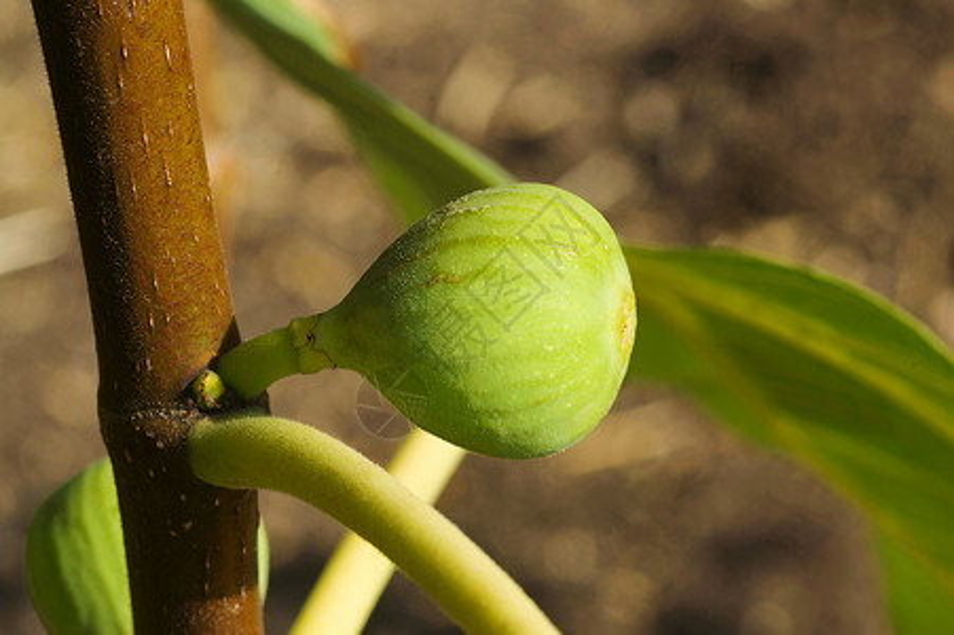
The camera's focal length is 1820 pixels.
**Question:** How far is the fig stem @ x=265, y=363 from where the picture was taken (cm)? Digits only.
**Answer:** 20.4

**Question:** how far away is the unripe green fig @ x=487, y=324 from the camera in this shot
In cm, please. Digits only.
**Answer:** 18.9

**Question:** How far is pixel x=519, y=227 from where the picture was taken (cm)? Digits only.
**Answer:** 19.4

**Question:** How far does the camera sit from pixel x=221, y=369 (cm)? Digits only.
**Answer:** 20.7

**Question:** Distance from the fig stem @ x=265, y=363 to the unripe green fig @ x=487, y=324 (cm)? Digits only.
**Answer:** 2.9

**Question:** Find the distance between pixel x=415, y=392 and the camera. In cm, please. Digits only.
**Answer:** 19.1

